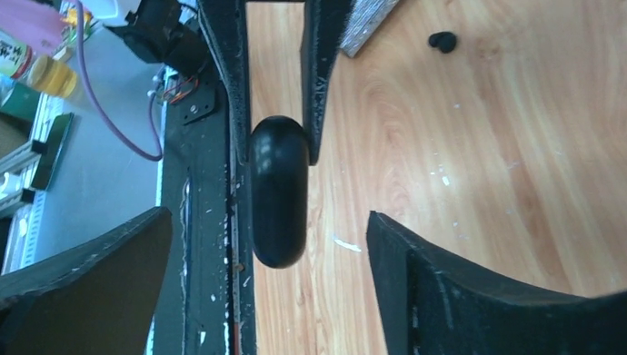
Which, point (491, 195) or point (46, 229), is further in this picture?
point (46, 229)

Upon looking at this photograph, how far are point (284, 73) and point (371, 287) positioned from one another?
0.28m

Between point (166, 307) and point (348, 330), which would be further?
point (166, 307)

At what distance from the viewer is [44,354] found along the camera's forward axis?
0.07 meters

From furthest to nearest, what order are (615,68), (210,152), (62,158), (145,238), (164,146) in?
(62,158), (164,146), (210,152), (615,68), (145,238)

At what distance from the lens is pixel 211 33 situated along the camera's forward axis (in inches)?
5.28

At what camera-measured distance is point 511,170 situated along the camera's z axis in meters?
0.32

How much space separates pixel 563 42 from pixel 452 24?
0.319ft

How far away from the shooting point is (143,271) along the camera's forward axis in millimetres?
116

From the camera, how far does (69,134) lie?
0.74m

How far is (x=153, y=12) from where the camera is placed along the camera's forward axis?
18.00 inches

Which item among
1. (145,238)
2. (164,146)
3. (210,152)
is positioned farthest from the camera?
(164,146)

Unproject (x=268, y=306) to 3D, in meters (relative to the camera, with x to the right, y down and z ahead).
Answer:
(-0.046, 0.131, 0.396)

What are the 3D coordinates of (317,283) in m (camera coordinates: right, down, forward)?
(0.003, 0.102, 0.376)

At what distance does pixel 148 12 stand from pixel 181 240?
0.28 metres

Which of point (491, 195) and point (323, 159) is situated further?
point (323, 159)

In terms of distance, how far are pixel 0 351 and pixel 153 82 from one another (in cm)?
64.6

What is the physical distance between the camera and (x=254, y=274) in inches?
16.37

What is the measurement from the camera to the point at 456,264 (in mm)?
95

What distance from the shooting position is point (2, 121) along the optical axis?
284.7 cm

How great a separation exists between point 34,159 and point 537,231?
89.1 cm

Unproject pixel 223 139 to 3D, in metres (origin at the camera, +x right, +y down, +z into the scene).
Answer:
(-0.118, -0.050, 0.503)

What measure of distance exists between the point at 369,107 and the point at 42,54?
0.74m
